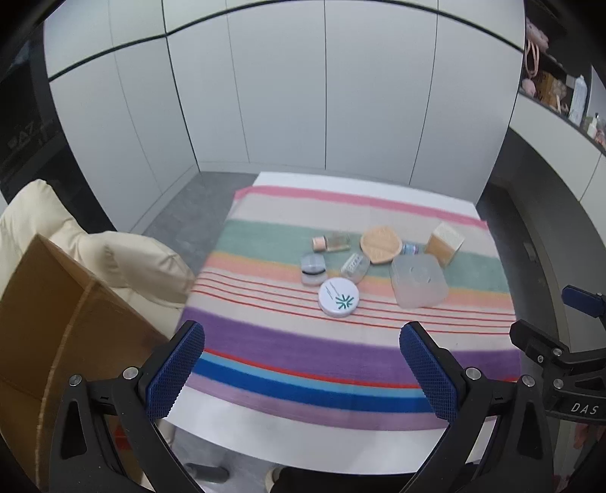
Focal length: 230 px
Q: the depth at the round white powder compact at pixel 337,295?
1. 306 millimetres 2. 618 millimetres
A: 1
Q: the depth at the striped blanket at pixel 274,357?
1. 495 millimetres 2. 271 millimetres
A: 2
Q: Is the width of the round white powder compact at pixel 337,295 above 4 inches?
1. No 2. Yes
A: 1
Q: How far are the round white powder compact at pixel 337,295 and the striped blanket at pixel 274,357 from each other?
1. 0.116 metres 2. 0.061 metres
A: 1
